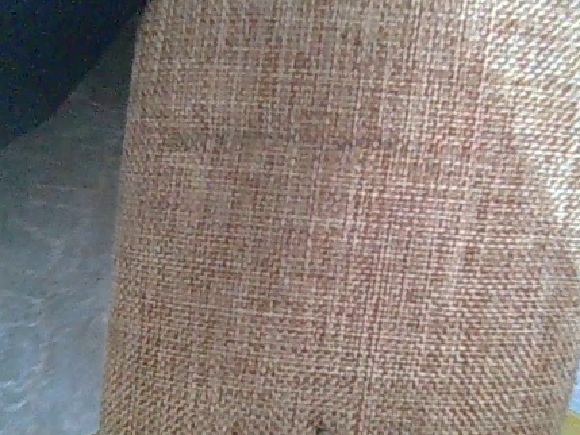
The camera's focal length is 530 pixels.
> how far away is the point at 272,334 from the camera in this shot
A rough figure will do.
61 mm
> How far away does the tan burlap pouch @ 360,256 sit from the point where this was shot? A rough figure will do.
60 mm
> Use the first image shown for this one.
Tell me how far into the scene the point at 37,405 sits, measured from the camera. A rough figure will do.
119 mm
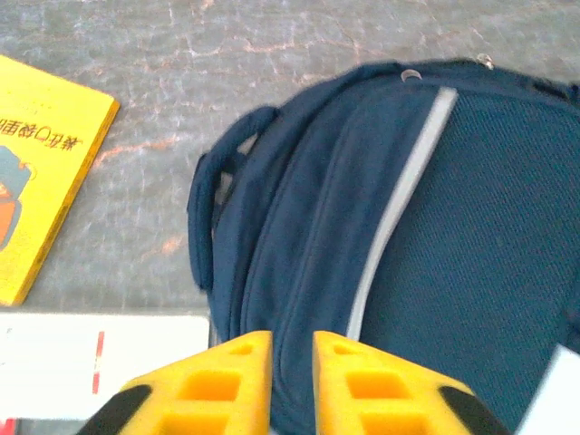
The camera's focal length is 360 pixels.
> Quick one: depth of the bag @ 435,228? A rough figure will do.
215 mm
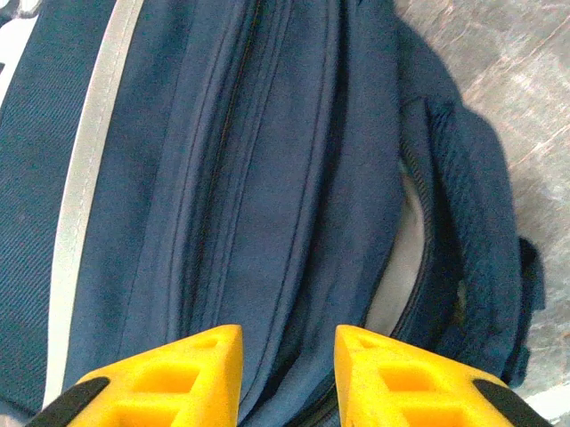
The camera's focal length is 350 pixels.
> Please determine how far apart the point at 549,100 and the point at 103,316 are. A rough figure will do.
198 mm
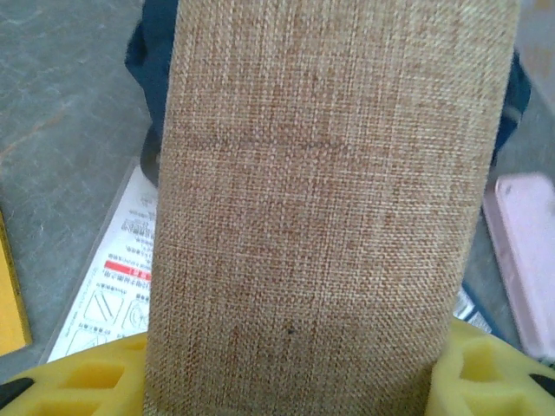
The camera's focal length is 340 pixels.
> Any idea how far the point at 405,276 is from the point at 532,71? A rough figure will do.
632 mm
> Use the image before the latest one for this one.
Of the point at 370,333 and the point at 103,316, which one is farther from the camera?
the point at 103,316
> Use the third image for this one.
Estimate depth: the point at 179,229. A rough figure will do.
118 mm
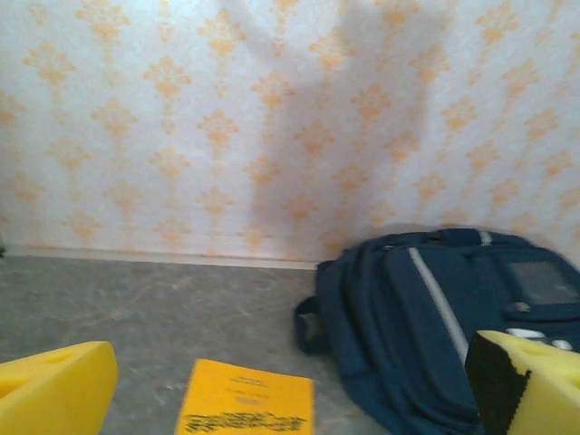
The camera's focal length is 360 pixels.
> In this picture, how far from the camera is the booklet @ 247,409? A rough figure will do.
391 mm
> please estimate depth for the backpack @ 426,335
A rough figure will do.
429 mm
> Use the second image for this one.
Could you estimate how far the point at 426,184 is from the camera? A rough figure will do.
217 mm
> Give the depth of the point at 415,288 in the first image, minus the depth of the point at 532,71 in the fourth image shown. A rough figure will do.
-459 mm
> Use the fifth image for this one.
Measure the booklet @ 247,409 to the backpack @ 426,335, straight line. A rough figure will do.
227 mm
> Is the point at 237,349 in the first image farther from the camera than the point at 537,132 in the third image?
no
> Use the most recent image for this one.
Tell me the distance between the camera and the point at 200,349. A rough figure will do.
464 mm
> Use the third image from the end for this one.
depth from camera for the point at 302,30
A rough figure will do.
125 mm
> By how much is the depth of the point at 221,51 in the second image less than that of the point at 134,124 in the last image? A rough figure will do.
139 mm
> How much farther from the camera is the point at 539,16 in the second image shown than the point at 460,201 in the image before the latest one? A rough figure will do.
297 mm
